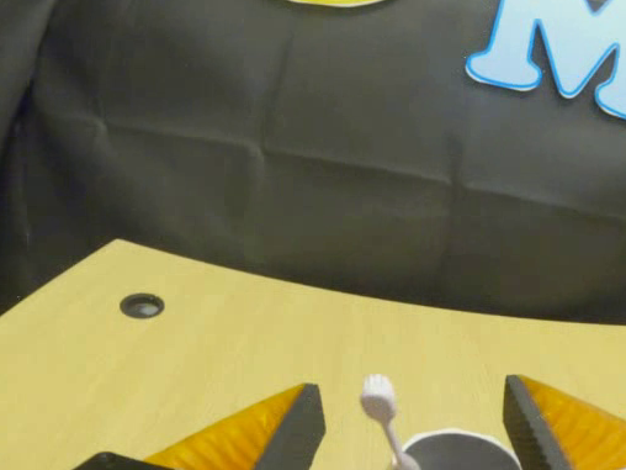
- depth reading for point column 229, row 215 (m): 0.66
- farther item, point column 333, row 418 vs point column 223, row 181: point column 223, row 181
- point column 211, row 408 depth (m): 0.35
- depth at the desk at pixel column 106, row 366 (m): 0.37
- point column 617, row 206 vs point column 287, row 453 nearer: point column 287, row 453
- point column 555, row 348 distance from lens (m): 0.46
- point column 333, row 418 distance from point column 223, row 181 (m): 0.45
